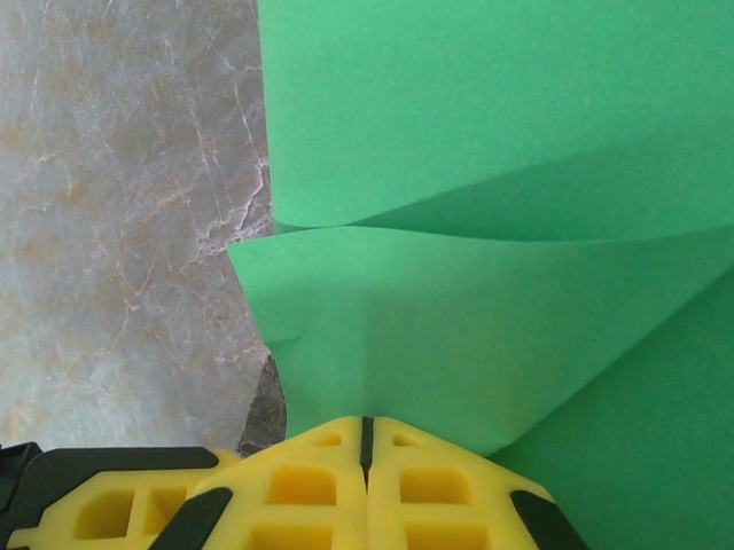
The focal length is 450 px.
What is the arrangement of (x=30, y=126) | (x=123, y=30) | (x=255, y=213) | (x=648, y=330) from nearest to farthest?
(x=648, y=330)
(x=255, y=213)
(x=123, y=30)
(x=30, y=126)

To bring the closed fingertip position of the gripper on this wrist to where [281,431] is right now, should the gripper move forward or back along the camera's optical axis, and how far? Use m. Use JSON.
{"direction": "forward", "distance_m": 0.026}

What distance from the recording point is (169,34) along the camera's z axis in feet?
0.402

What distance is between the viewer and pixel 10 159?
0.840 ft

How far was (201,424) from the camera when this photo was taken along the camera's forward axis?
0.494ft

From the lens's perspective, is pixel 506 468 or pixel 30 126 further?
pixel 30 126

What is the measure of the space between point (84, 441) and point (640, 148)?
1.000 ft

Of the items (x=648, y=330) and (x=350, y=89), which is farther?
(x=350, y=89)

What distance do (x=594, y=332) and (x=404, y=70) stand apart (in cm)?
5.1

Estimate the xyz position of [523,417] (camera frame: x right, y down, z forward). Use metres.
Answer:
(0.025, 0.024, 0.072)

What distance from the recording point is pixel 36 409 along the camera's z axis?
1.093ft

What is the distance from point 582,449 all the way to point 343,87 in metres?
0.074

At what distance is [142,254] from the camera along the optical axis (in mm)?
158

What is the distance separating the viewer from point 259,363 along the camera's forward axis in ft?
0.396

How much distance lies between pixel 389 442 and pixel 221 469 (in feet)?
0.164

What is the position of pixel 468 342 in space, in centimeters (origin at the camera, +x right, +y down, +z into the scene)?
(1.6, 1.2, 7.6)

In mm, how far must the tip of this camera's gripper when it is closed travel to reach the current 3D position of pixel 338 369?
16

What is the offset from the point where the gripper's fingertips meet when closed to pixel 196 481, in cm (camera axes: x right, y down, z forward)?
(-4.0, 1.3, 0.8)

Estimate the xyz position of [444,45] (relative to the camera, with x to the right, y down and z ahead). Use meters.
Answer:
(0.011, -0.035, 0.070)

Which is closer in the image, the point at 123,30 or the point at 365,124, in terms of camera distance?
the point at 365,124

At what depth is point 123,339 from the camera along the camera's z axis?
18.5cm

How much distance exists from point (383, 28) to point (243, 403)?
104 mm

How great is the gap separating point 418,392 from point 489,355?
1.8cm

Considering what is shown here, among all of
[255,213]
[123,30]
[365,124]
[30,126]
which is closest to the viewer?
[365,124]

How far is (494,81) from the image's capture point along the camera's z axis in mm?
66

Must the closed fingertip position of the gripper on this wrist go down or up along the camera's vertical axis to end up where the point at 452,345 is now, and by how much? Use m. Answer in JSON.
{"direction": "up", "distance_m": 0.022}

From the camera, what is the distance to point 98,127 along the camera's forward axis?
0.543 feet
